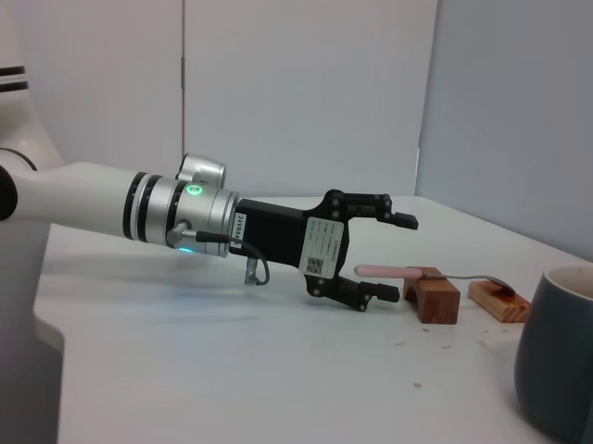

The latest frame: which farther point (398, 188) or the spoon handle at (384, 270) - Point (398, 188).
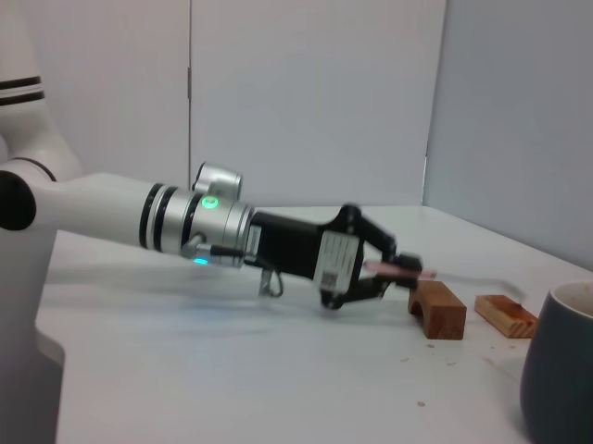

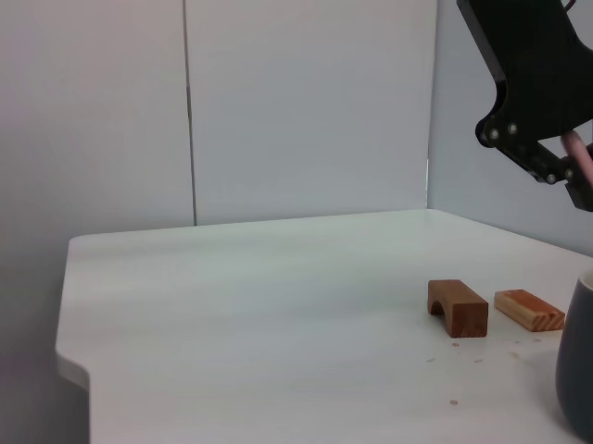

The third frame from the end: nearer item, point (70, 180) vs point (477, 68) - Point (70, 180).
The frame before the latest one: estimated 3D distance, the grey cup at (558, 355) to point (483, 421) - 7.1 cm.
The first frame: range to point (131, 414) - 31.3 cm.
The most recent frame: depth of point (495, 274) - 62.1 cm.
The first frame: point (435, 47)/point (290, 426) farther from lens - Point (435, 47).
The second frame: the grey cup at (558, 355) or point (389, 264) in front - The grey cup at (558, 355).
